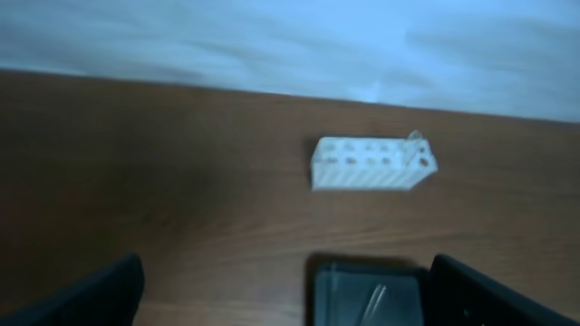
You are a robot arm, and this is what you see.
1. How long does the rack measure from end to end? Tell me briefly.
Approximately 19.7 centimeters.
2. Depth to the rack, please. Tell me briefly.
45.0 centimeters, roughly.
